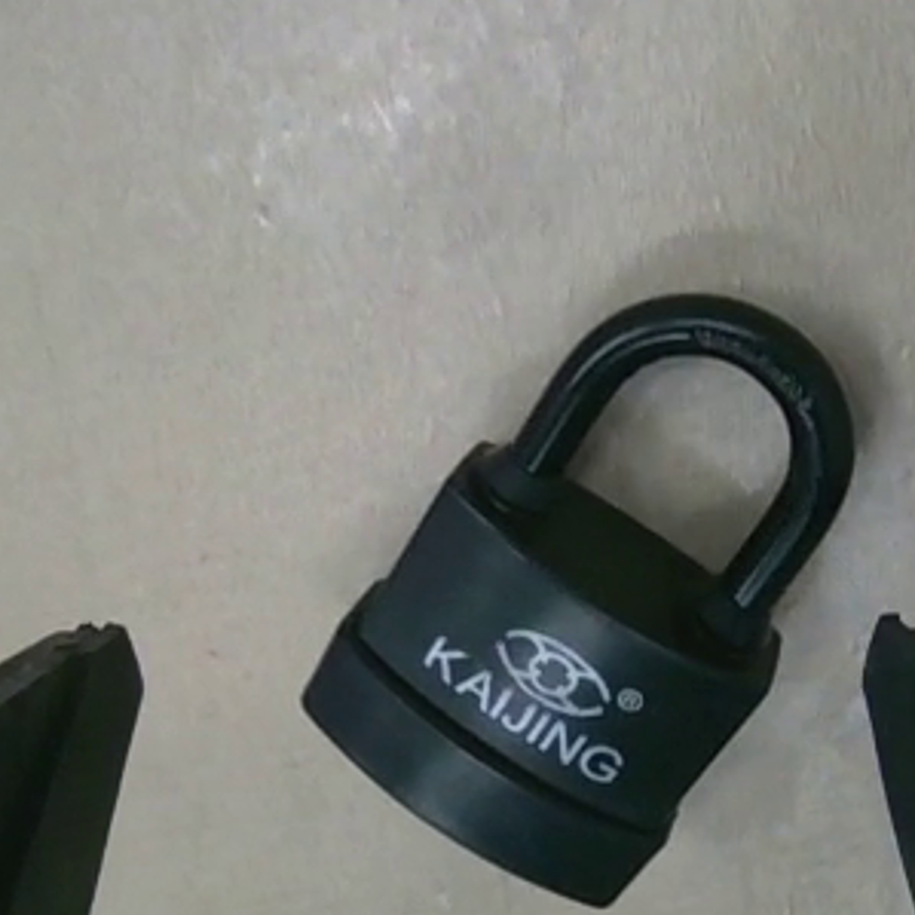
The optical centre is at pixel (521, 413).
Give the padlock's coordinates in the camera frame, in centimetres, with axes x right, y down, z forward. [0.3, 3.5, 18.1]
